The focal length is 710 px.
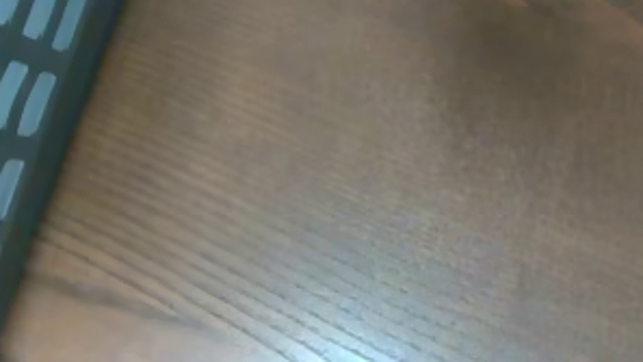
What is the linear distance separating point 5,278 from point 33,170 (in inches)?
2.02

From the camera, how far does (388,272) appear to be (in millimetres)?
303

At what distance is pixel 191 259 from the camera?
1.055 feet

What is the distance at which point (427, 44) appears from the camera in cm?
30.7

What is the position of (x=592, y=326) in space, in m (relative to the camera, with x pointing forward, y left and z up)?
(0.285, -0.113, -0.061)

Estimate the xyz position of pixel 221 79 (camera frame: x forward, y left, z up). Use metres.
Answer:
(0.324, 0.045, 0.046)

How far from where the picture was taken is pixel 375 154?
0.31m

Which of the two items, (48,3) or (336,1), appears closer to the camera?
(48,3)

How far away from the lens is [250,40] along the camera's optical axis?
0.32m

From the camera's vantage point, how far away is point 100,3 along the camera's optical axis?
11.96 inches

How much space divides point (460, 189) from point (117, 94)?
0.535ft

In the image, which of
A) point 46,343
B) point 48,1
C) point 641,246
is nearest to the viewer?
point 48,1

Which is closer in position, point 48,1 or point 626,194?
point 48,1

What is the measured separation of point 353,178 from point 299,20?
0.08 metres

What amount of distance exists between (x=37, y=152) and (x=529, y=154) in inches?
8.10

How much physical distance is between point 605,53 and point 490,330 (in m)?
0.13

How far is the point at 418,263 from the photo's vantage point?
0.30 m

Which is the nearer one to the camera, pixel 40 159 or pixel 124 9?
pixel 40 159

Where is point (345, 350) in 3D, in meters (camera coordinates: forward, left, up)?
(0.305, -0.011, -0.073)

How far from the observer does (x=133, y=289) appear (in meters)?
0.33

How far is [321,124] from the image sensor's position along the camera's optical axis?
1.029 ft

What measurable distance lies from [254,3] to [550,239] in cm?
16.8

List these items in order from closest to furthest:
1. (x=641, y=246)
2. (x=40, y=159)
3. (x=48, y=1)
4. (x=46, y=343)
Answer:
(x=48, y=1) → (x=641, y=246) → (x=40, y=159) → (x=46, y=343)
